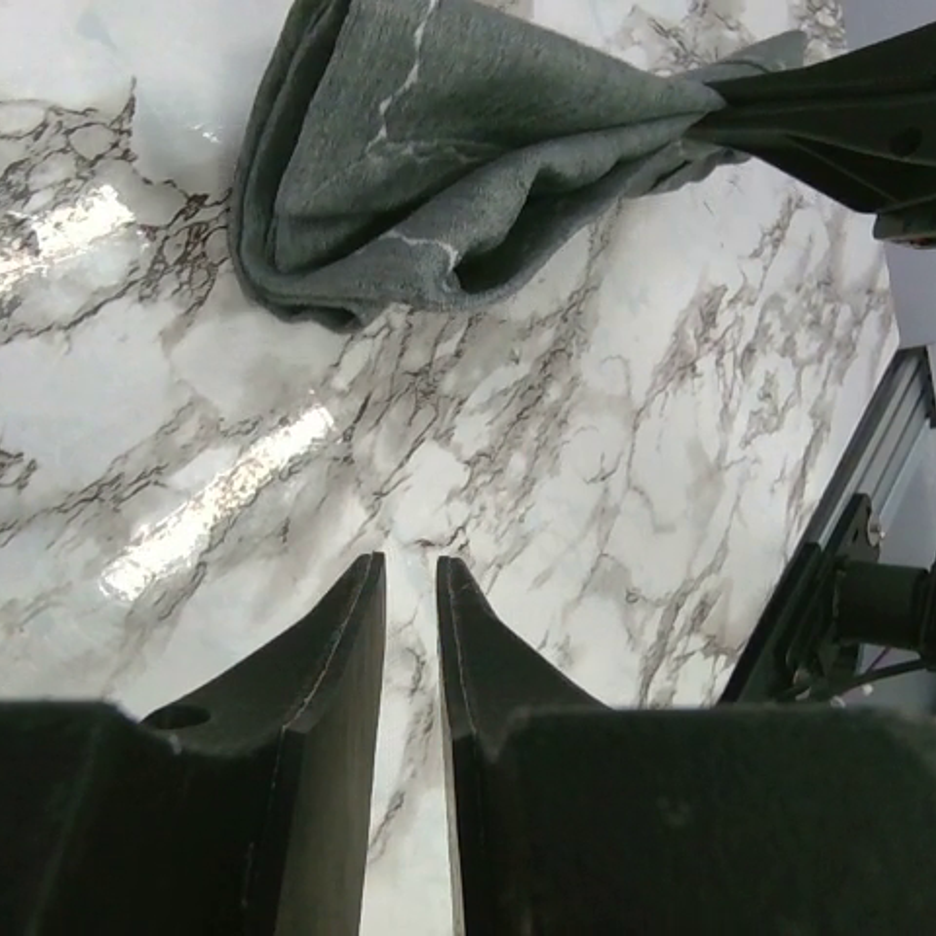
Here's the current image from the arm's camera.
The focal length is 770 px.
1. Forward distance along the tool axis, fingertips to the stitched grey cloth near (433, 141)? (in centimetres) No need to be exact.
14 centimetres
